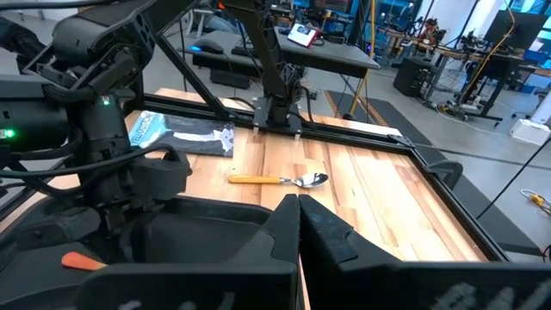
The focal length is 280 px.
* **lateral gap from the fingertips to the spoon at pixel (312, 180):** 65mm to the right
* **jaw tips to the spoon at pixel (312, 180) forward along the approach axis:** 397mm
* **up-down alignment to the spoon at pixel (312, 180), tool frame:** 178mm down
